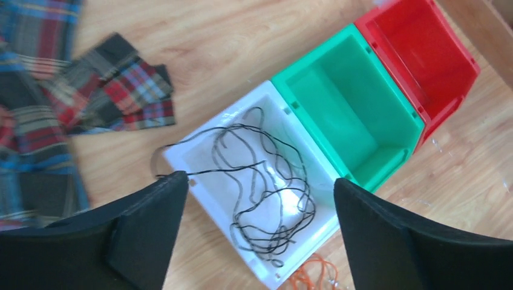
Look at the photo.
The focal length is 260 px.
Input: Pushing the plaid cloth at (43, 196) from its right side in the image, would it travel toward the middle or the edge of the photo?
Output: The edge
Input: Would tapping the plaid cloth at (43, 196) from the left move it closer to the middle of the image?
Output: Yes
